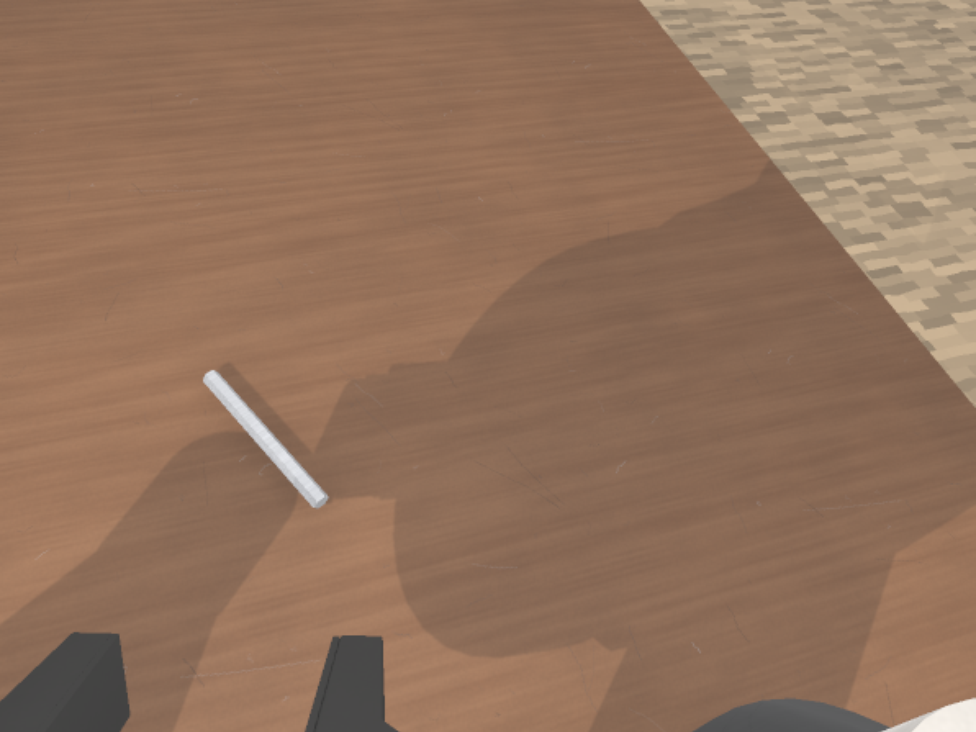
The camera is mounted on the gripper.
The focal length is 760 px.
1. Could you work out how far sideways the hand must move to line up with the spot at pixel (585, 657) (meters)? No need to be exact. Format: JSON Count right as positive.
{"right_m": 0.06}
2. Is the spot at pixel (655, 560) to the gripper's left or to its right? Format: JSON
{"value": "right"}
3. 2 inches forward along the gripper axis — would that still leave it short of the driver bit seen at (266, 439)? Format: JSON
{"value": true}
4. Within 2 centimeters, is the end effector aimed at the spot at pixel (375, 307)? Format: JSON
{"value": false}
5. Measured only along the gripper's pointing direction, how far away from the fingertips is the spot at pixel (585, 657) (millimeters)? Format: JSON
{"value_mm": 56}
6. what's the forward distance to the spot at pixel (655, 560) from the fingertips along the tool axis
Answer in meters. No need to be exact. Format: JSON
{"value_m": 0.08}
